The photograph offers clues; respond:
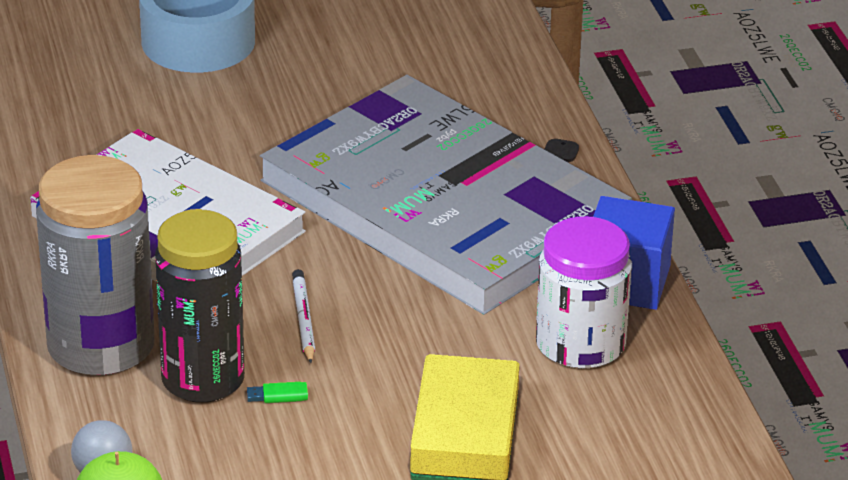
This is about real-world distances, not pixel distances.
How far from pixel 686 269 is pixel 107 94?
1393 millimetres

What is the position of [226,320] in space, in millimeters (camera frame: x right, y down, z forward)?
(-141, 57, 2048)

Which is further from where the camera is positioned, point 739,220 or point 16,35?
point 739,220

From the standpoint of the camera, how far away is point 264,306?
218.4 cm

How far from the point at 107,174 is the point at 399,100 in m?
0.377

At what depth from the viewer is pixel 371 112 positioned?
7.722ft

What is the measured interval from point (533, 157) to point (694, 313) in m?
0.208

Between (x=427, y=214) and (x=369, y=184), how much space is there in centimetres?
6.0

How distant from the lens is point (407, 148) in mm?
2313

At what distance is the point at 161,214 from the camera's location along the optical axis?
88.37 inches

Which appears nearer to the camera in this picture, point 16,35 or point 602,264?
point 602,264

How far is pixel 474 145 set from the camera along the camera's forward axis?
231.8 cm

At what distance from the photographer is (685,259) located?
3.679 m

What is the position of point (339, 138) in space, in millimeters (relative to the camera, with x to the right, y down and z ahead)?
(-68, -82, 2323)

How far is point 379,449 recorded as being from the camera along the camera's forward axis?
2.053 meters

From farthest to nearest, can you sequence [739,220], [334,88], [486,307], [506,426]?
[739,220] > [334,88] > [486,307] > [506,426]

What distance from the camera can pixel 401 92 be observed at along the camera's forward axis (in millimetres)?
2378

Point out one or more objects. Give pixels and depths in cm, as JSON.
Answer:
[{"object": "book", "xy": [435, 189], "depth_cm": 226.8}, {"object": "jar", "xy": [95, 265], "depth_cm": 204.7}]
